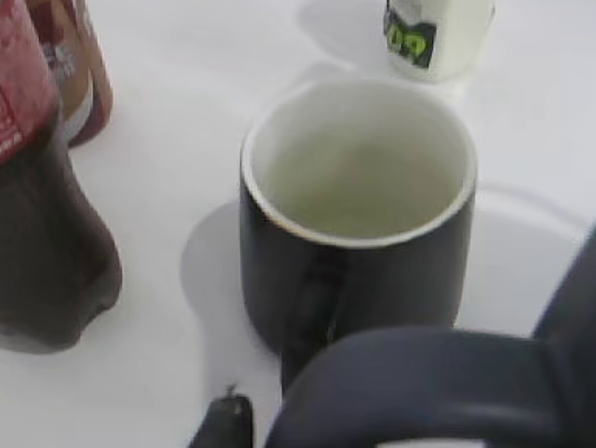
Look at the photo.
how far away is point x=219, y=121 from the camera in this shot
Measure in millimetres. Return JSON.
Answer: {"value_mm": 400}
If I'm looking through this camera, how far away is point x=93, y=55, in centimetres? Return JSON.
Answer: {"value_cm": 37.5}
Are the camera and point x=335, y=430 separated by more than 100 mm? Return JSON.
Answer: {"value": false}
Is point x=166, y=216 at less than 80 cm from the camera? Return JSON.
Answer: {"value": true}
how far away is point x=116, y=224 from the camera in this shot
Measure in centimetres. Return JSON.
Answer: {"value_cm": 35.7}
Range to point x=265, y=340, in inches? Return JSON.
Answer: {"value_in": 12.1}
